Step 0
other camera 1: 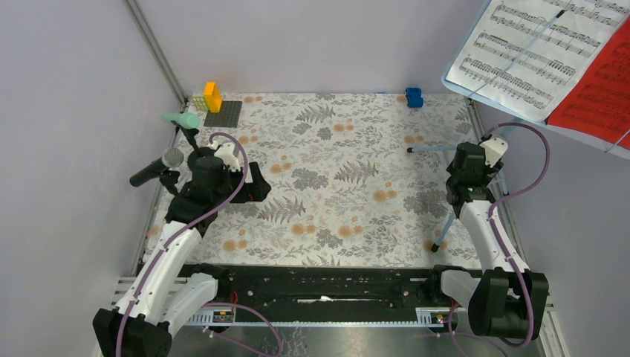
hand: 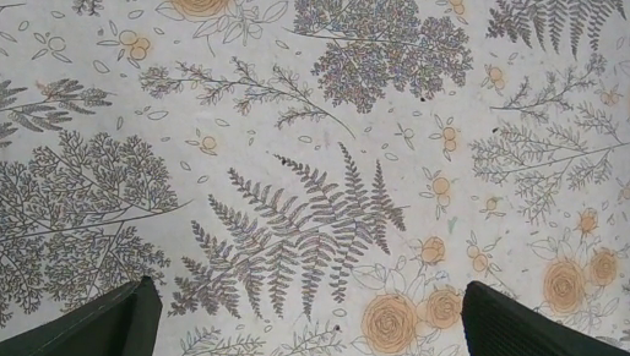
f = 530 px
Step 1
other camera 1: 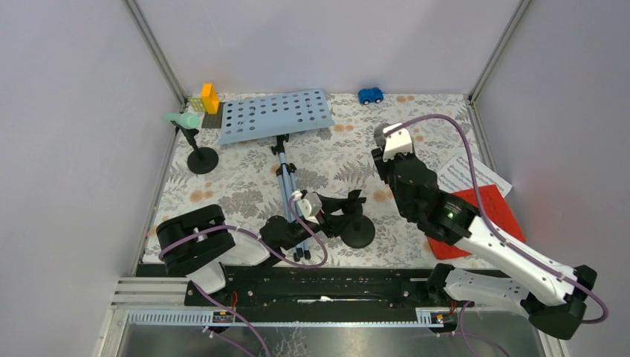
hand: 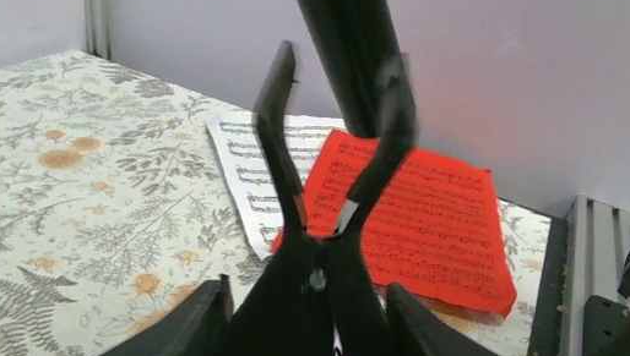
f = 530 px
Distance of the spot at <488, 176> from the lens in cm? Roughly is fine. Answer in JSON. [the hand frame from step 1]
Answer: {"answer_cm": 65}
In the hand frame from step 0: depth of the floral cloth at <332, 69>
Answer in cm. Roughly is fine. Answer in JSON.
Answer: {"answer_cm": 34}
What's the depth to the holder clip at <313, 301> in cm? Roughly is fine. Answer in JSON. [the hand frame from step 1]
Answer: {"answer_cm": 12}
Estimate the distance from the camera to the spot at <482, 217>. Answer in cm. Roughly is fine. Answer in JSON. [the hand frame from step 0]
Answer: {"answer_cm": 37}
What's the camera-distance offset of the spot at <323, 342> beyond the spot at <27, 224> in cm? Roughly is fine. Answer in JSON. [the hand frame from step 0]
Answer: {"answer_cm": 5}
